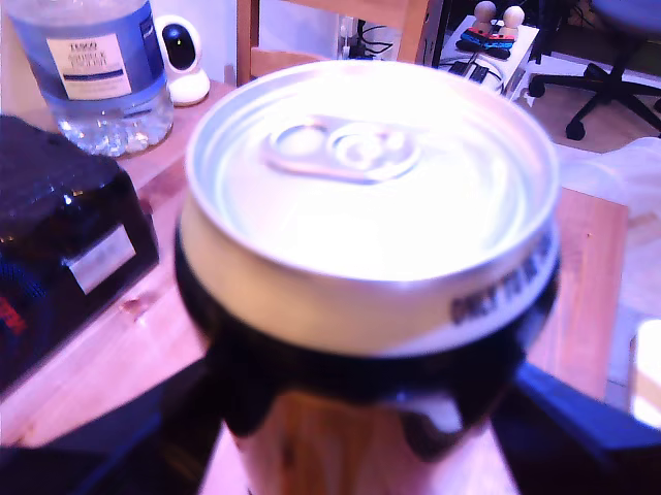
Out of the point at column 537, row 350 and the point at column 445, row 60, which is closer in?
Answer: point at column 537, row 350
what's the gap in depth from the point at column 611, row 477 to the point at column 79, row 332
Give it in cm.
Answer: 36
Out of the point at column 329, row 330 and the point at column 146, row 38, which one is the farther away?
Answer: point at column 146, row 38
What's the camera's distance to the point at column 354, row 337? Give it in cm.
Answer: 7
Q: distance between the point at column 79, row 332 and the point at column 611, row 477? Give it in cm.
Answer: 45
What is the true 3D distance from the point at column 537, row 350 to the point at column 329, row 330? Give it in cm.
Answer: 43
